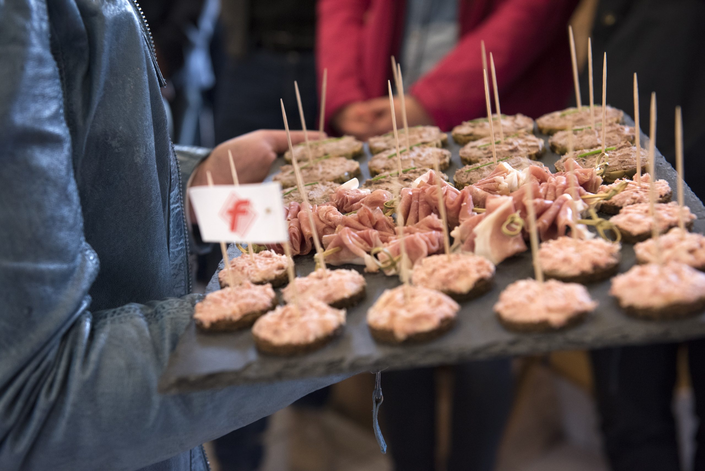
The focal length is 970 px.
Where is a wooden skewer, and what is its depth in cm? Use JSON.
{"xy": [400, 216], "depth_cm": 49.8}
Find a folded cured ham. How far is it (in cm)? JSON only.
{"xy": [429, 200], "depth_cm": 56.0}
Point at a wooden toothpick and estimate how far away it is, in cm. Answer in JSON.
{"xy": [303, 192], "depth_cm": 50.3}
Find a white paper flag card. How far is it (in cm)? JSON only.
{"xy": [240, 213], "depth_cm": 47.9}
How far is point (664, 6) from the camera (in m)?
0.787
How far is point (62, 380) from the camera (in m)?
0.465
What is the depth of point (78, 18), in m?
0.507
